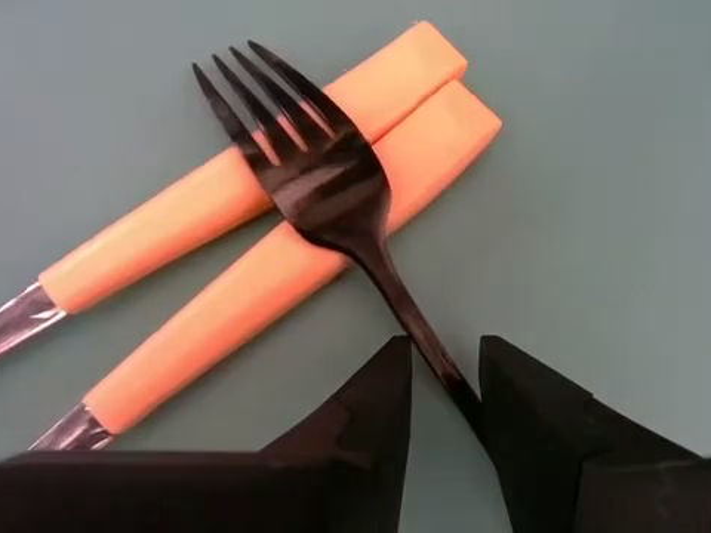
i need the depth for the black fork seen at column 308, row 168
Use centimetres.

10.7 cm

Is the spot at column 147, row 79 more distant from the camera than 22 cm?

No

Tell me the distance between the camera and the spot at column 261, row 88. Use centimetres.

11.7 cm

I want to know how far the spot at column 107, row 59 is from the camera. Use centimetres.

12.7 cm

camera to the spot at column 172, row 397 distance pls
Use centimetres.

10.3 cm

Find the depth of the spot at column 673, row 135. Use centimetres.

13.1 cm

How far is the spot at column 563, row 68 from me, looking through this camera? Use centimetres.

13.5 cm

Calculate the distance from the spot at column 172, row 397 to the black fork seen at column 308, row 168. Use centimetres.

5.6 cm

